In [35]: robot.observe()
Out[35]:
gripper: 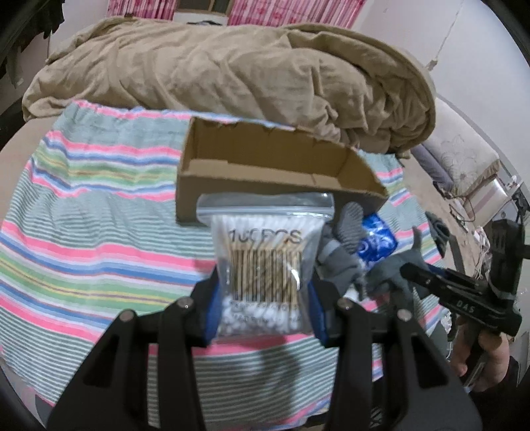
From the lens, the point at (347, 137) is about 472 millimetres away.
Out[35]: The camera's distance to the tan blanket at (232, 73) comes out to 327 millimetres.
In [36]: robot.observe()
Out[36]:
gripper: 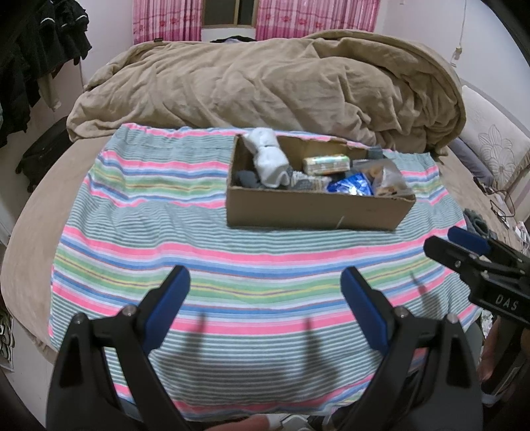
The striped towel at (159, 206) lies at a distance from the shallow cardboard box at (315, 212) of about 203 millimetres.
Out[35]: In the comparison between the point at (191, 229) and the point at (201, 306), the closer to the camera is the point at (201, 306).
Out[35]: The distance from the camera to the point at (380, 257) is 221 millimetres.
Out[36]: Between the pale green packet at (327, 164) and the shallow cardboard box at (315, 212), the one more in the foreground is the shallow cardboard box.
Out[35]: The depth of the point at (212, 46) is 347 millimetres.
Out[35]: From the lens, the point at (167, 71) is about 301 millimetres away.
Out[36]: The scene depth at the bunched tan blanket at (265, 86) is 379 millimetres.
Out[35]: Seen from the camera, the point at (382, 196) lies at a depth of 219 millimetres.
